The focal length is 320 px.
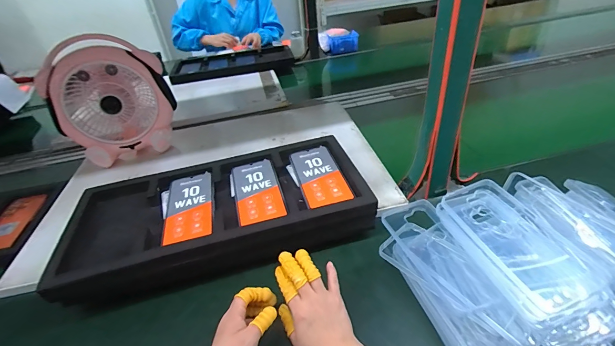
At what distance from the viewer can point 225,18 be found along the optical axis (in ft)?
5.282

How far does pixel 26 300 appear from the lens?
1.696 ft

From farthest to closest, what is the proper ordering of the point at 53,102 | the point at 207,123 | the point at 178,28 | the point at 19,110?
the point at 178,28
the point at 19,110
the point at 207,123
the point at 53,102

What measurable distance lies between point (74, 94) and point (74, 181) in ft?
0.654

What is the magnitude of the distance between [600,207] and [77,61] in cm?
96.9

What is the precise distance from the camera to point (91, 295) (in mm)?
456

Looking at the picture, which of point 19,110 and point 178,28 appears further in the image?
point 178,28

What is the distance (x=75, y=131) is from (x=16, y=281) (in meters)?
0.398

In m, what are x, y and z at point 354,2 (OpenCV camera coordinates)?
(0.325, -1.178, 2.201)

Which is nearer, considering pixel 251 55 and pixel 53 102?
pixel 53 102

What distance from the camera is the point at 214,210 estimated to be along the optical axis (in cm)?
52.3

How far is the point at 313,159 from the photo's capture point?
61.2 cm

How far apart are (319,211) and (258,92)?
0.697 meters

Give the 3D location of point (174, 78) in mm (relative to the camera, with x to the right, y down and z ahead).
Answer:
(-504, -358, 1210)

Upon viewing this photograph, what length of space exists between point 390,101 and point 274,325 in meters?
0.751

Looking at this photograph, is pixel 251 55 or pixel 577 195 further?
pixel 251 55

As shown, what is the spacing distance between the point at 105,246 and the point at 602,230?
2.319 feet

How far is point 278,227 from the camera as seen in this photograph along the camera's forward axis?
0.471 m

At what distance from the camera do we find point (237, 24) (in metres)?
1.625

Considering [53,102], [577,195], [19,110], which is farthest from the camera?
[19,110]

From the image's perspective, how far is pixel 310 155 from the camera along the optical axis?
62.1 cm

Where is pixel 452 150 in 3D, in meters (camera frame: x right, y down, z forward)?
(0.247, -0.039, 0.544)

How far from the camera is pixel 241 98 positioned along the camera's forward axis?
1047 millimetres
